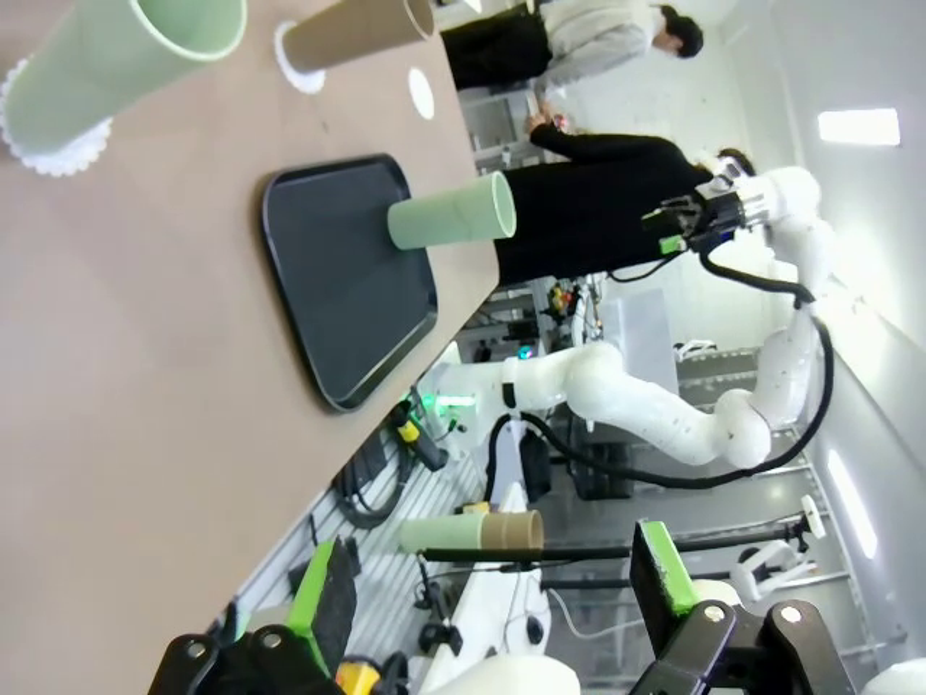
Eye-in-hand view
The black tray at (358, 296) stays put; if you carried the brown cup at (507, 532) there, would you move it right or left across the image?
A. right B. left
B. left
Relative to the photo, should the brown cup at (507, 532) be pushed down or up so it arrives at the black tray at (358, 296)?
A. down B. up
B. up
Is the pale green cup at (478, 210) narrower than a width of 0.1 m?
A. No B. Yes
B. Yes
In image coordinates, must the pale green cup at (478, 210) move up or down to reach the brown cup at (507, 532)?
A. up B. down
B. down
